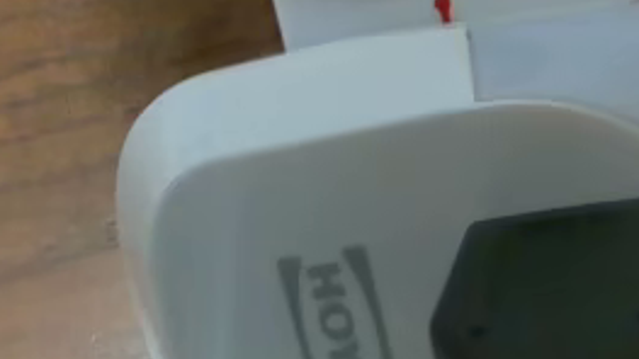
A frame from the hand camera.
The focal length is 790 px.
Input: Range to the point at x=523, y=163? Use m. Tell me briefly.
Output: 0.07 m.
Input: Of the point at x=285, y=59 and the point at x=110, y=348, which is a longer way from the camera? Tell me briefly.
Output: The point at x=110, y=348 sits farther back.
Input: please estimate depth for the point at x=406, y=192
Use m. Tell me briefly.
Output: About 0.07 m.
Input: depth of the point at x=516, y=76
Use m. Tell me briefly.
Output: 0.07 m from the camera.
Input: Does the point at x=219, y=229 sit beyond the 0.2 m mark from the camera?
Output: No
